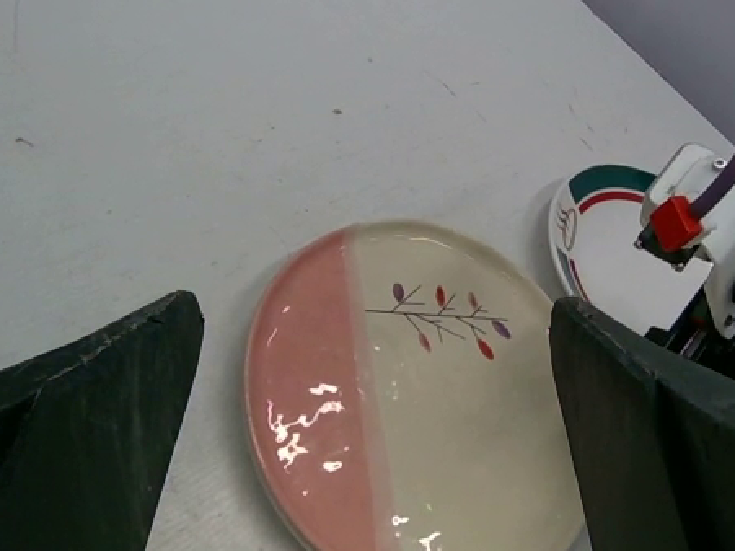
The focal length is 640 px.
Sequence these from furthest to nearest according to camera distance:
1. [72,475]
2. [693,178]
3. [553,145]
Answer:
[553,145]
[693,178]
[72,475]

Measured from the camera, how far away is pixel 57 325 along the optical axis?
327 millimetres

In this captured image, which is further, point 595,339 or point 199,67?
point 199,67

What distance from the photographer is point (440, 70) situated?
53.8 cm

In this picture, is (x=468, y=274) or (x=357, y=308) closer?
(x=357, y=308)

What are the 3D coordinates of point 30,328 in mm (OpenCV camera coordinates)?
(-166, 26, 322)

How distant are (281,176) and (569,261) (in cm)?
21.5

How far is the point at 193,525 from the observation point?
301mm

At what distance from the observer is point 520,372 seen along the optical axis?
0.379 metres

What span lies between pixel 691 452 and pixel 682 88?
740 mm

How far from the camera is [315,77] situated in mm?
483

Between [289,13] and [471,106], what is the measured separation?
0.551 feet

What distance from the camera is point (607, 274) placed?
18.66 inches

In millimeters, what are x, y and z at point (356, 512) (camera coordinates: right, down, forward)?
(-5, 111, 307)

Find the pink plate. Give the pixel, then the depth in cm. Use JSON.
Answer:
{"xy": [408, 444], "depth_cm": 33.3}

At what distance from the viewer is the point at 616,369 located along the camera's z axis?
10.3 cm

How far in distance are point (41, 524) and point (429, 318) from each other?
0.297 meters

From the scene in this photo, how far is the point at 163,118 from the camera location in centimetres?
41.6
